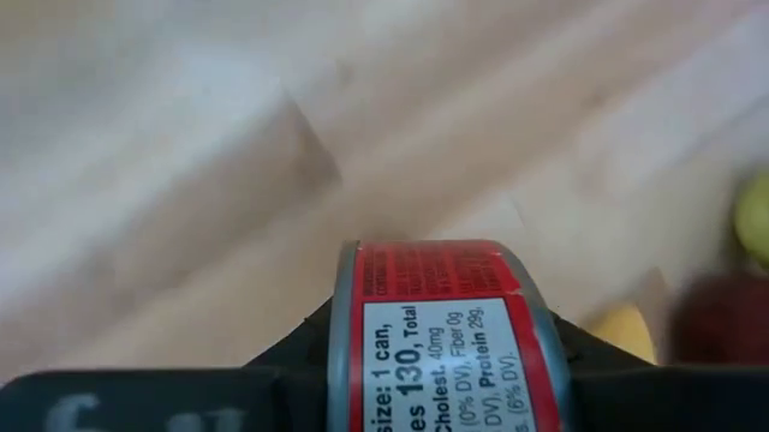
Question: Please report the distance between the fingertips and the red-labelled can near x=441, y=330. (Unit: centimetres) Use a full sentence.
Answer: The gap between the jaw tips and the red-labelled can near x=441, y=330 is about 4.7 cm.

